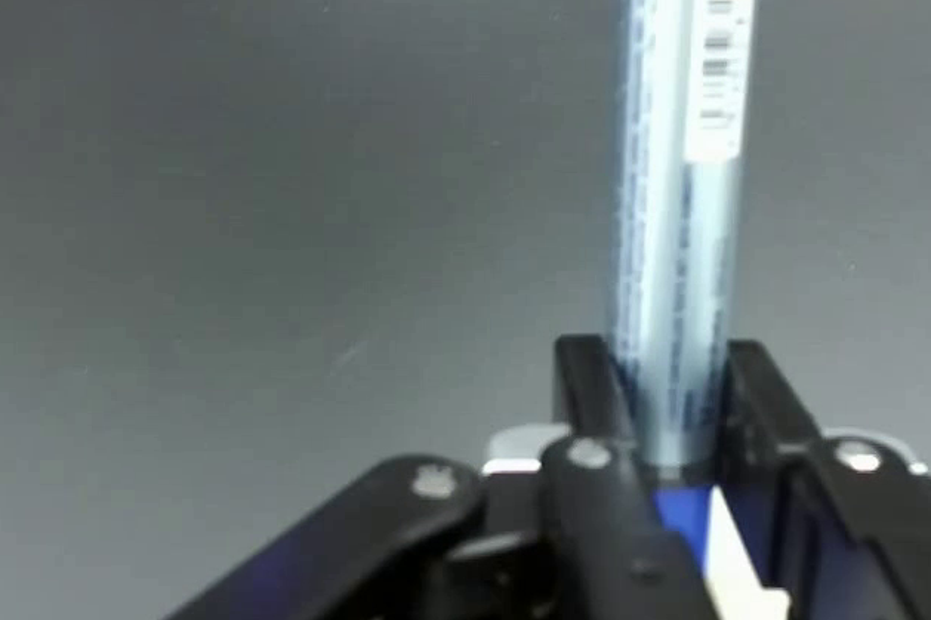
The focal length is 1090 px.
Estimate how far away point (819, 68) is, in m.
0.380
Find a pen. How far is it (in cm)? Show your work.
Location: (687, 120)
Edges: (621, 141), (743, 151)
Span in pixels = √((743 - 621)² + (151 - 141)²) = 122 px
Real span ≈ 1.7 cm
Distance = focal length × real span / span in pixels = 1090 × 1.7 / 122 = 15.2 cm
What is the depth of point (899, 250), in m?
0.341
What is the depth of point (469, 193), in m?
0.359
